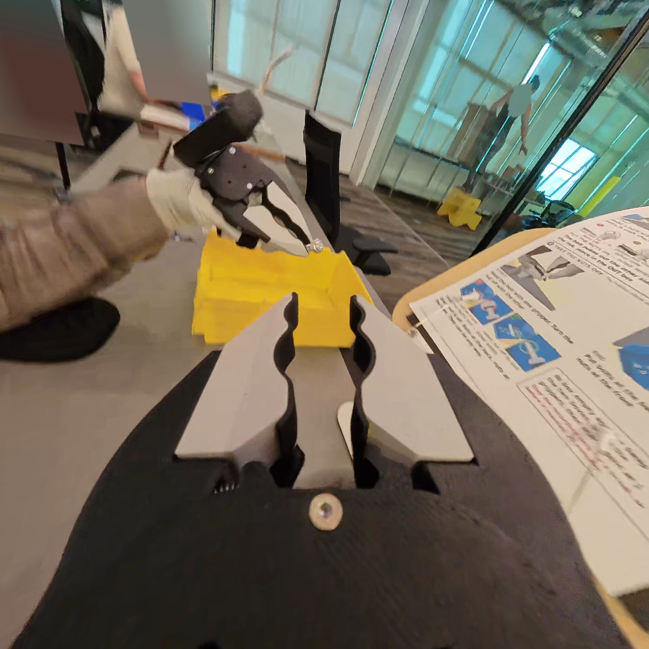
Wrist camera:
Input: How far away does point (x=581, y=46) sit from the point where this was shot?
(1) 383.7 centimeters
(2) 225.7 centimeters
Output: (1)
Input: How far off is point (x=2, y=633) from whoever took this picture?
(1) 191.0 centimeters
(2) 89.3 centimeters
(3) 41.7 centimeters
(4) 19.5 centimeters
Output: (4)
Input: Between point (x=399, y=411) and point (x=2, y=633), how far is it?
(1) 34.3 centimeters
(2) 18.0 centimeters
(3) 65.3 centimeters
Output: (1)
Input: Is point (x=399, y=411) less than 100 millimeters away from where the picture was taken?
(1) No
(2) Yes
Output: (2)
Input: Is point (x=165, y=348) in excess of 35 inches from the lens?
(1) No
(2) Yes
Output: (1)
